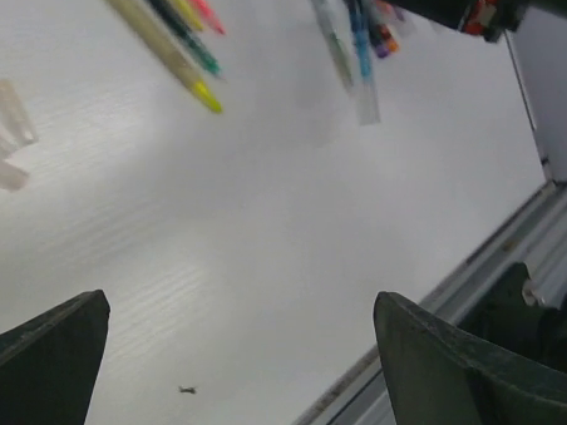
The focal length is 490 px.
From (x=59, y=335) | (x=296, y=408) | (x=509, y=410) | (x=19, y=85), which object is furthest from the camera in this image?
(x=296, y=408)

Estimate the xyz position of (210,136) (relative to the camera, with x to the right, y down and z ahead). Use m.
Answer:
(-0.048, -0.050, 0.323)

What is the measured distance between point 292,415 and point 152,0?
0.952 ft

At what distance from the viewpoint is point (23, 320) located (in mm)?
240

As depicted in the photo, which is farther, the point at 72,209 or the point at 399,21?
the point at 399,21

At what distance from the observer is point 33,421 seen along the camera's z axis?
95 millimetres

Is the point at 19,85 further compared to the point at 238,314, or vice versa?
the point at 238,314

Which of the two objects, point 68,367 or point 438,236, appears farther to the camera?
point 438,236

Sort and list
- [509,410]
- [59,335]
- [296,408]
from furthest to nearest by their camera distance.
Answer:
[296,408]
[59,335]
[509,410]

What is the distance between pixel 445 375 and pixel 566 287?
0.626 metres

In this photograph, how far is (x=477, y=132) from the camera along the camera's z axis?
1.754 feet

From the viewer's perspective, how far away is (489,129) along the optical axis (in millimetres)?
552

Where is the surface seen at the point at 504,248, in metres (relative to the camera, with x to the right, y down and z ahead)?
(0.243, 0.041, 0.547)

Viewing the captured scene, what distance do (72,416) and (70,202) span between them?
16.9 cm

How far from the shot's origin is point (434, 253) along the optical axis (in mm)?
469

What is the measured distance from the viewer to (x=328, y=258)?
1.243 ft

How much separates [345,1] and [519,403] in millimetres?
406

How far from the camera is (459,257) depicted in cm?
49.5

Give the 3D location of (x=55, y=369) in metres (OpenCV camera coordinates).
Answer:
(-0.052, 0.036, 0.107)

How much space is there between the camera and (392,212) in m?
0.433

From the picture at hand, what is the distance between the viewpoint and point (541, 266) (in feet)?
1.927

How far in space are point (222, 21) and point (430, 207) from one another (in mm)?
255

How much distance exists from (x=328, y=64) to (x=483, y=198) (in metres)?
0.245
